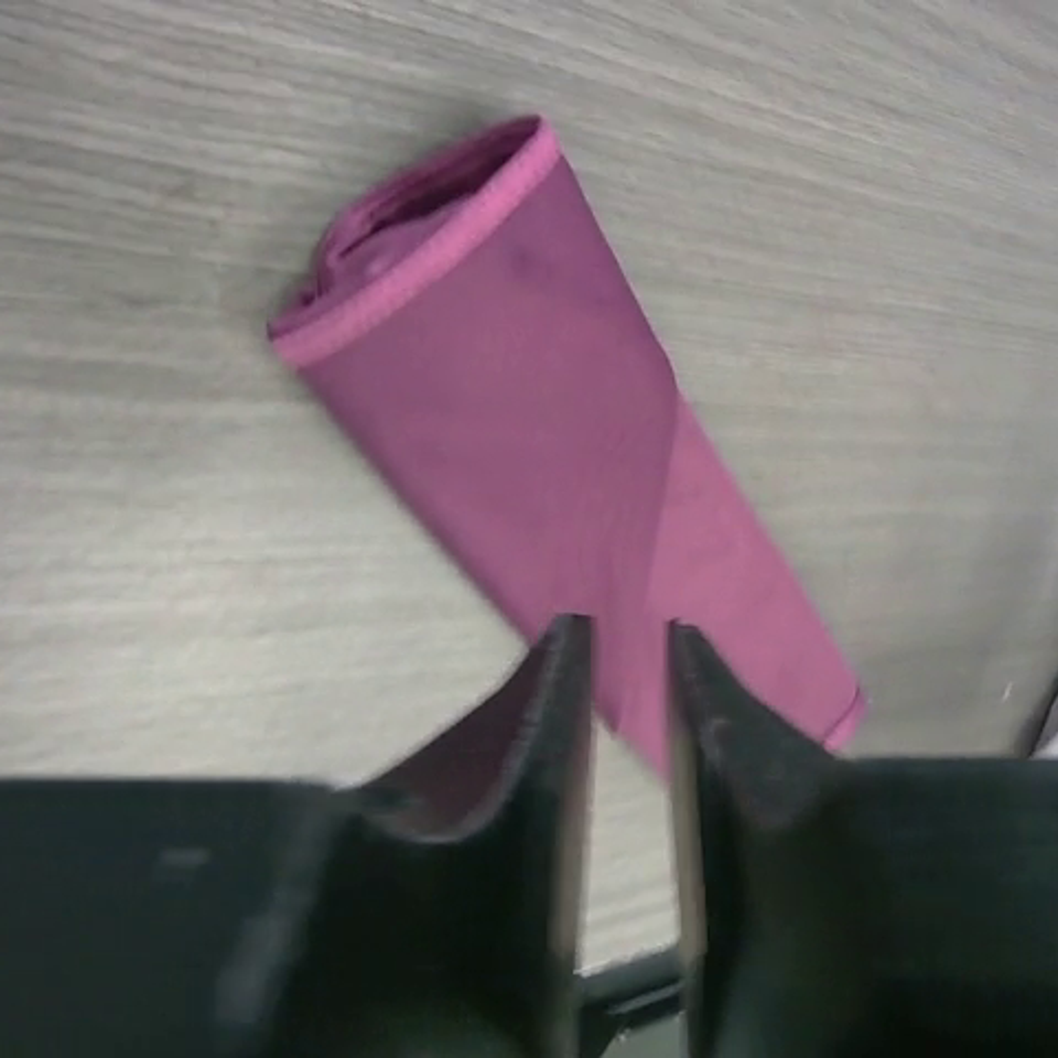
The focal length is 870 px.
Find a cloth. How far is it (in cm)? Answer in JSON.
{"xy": [470, 331], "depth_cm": 21.4}
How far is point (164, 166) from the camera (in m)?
0.19
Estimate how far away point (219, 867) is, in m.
0.03
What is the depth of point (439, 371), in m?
0.22
